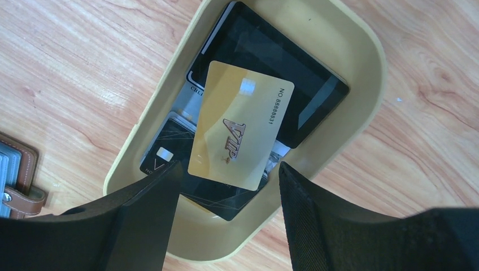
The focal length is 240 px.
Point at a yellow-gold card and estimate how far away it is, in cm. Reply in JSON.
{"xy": [247, 96], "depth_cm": 15.5}
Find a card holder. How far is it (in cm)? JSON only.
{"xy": [24, 199], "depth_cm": 20.8}
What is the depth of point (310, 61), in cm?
14.5
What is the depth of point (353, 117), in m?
0.134
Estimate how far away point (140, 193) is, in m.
0.092
